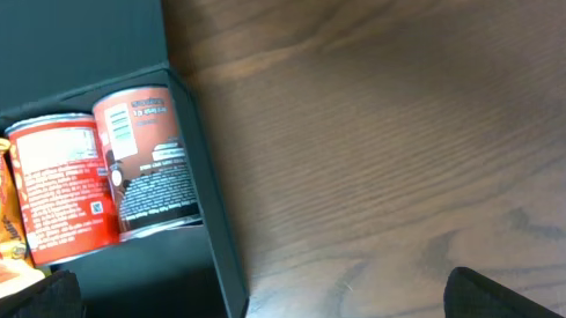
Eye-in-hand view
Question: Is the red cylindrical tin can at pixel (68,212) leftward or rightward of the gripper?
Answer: left

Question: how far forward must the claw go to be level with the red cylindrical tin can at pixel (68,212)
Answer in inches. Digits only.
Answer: 5.8

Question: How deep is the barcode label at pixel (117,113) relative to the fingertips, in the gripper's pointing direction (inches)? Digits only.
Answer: 7.0

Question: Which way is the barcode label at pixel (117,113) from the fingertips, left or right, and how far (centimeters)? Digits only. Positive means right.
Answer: -9.8

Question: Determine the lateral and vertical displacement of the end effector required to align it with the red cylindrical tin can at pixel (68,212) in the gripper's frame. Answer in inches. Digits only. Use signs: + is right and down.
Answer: (-5.1, 2.7)

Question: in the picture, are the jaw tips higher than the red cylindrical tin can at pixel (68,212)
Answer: no

